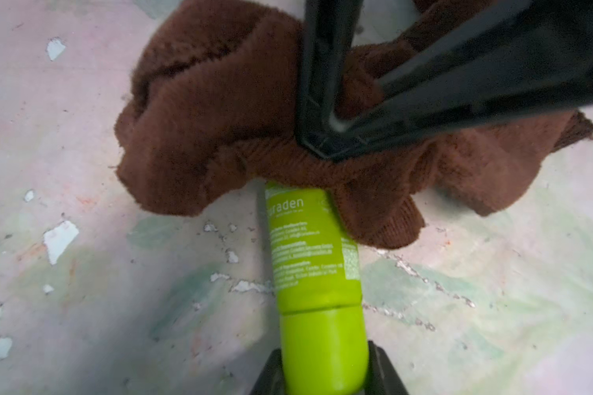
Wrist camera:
<question>Would you say the brown cloth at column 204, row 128 is left or right of the gripper?</question>
<answer>left</answer>
<question>Calculate the gripper-frame translation, excluding approach, that aligns the gripper with the lime-green toothpaste tube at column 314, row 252. [m]</question>
<answer>0.004 m to the left / 0.035 m up</answer>
<question>What advance is still needed to bring the fingertips level with the brown cloth, in m?</question>
<answer>0.006 m</answer>
<question>Should the arm shift up or down, in the image from its camera, to be aimed at the brown cloth?</question>
<answer>up</answer>
